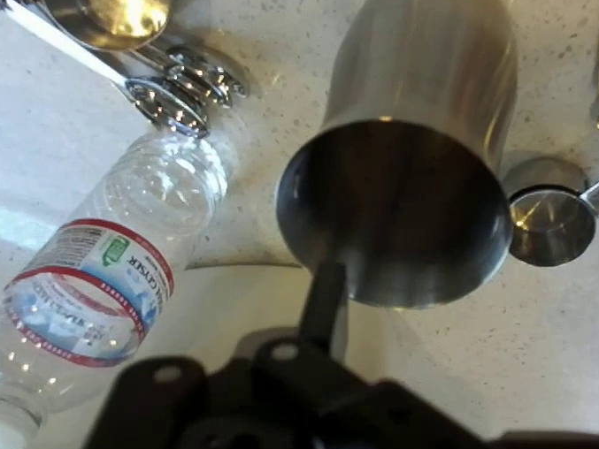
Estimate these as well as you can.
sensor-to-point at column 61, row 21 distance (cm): 33
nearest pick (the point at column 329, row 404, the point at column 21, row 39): point at column 329, row 404
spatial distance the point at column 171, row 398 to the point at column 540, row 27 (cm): 28
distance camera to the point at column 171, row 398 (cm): 10
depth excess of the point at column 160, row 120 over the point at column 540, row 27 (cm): 9
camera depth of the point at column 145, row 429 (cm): 10
